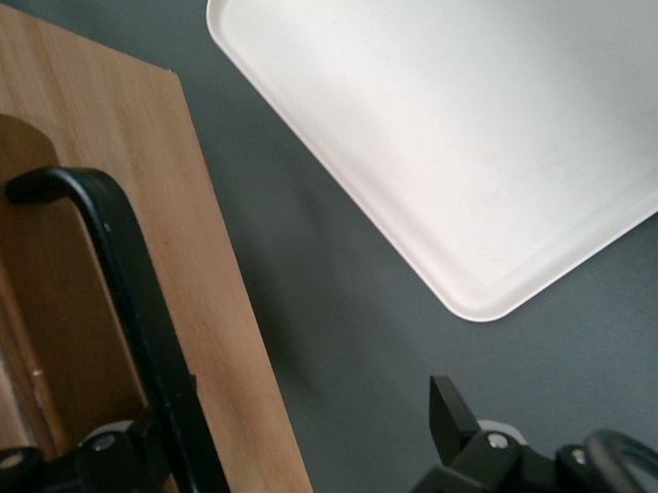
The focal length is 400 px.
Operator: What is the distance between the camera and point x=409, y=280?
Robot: 35.6 centimetres
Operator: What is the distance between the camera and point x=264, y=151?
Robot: 37.8 centimetres
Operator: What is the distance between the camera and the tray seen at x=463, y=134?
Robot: 32.0 centimetres
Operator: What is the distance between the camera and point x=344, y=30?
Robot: 33.4 centimetres
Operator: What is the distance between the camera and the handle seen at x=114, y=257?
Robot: 10.1 centimetres
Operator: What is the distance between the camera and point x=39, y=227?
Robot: 12.4 centimetres
